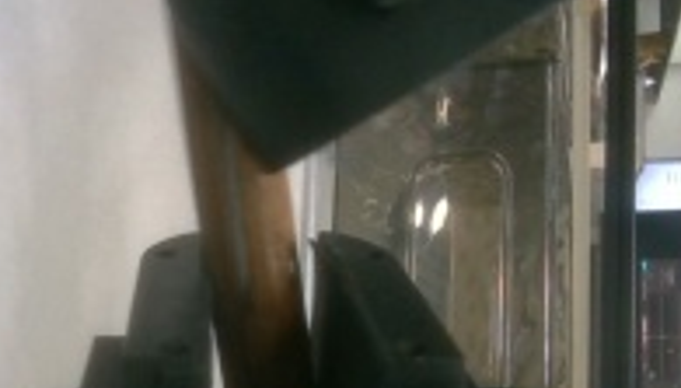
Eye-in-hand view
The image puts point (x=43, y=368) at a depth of 13 cm.
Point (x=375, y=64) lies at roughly 8 cm from the camera.
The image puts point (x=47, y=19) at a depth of 13 cm.
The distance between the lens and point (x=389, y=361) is 7 cm.
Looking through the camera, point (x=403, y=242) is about 27 cm away.
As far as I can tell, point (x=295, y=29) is 8 cm from the camera.
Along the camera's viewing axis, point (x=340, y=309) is 8 cm out.
